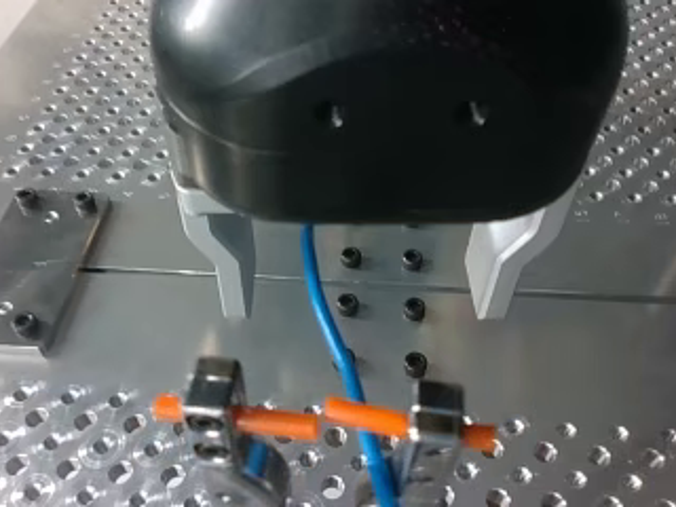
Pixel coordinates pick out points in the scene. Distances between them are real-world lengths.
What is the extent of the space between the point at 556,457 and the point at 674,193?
180mm

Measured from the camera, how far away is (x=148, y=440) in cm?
24.8

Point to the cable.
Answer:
(326, 317)

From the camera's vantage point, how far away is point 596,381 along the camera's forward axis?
0.885ft

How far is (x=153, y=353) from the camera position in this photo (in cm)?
27.6

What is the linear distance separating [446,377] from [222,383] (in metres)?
0.208

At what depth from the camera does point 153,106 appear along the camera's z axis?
402mm

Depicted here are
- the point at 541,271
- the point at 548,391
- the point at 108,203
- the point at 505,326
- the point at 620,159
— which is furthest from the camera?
the point at 620,159

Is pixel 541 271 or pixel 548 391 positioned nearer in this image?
pixel 548 391

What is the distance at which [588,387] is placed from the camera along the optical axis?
10.54 inches

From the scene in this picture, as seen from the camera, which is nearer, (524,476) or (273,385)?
(524,476)

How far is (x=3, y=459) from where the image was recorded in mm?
241

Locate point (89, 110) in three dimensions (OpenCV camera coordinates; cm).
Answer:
(-15.4, -8.9, 39.8)

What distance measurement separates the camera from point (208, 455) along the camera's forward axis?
0.263ft

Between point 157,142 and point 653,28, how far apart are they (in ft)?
1.168

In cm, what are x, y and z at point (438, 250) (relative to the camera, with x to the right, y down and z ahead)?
(5.0, -0.2, 32.1)

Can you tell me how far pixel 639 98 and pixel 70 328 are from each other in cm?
35.6

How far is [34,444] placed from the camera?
246mm
